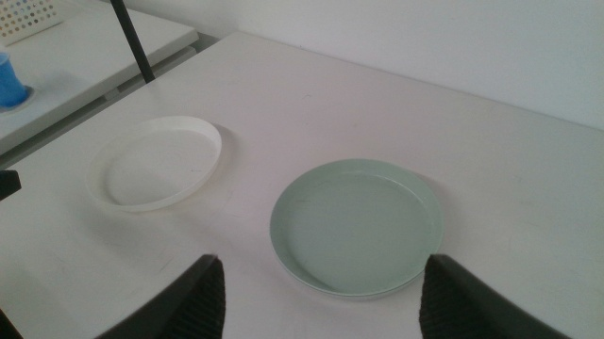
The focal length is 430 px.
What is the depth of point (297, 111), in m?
0.646
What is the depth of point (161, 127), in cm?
66.1
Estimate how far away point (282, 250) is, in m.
0.455
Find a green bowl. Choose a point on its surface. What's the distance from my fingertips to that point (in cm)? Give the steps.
Where the fingertips would meet: pixel (326, 282), depth ≈ 11.9 cm
Green bowl: pixel (357, 226), depth ≈ 47.5 cm
Forward = object depth − fingertip depth = 47.5 − 11.9 = 35.6 cm
Right of the fingertips ≈ 5.4 cm
Down from the fingertips ≈ 3.2 cm
Distance = √(forward² + right² + down²) = √(35.6² + 5.4² + 3.2²) = 36.1 cm
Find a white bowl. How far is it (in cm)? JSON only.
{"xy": [156, 162], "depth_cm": 61.4}
